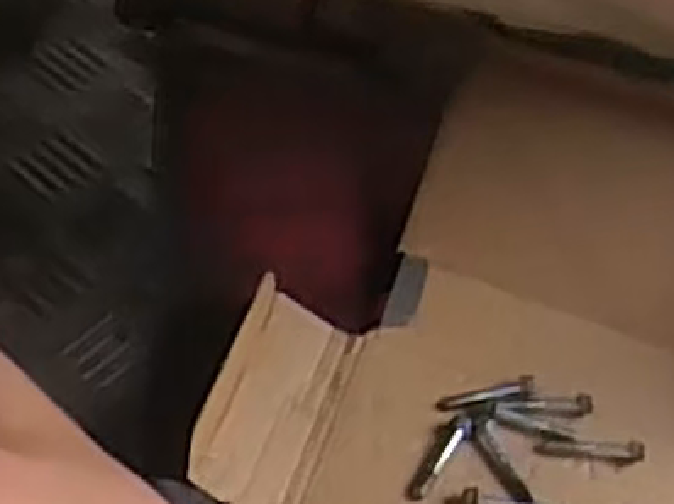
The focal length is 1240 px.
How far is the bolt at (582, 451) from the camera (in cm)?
52.2
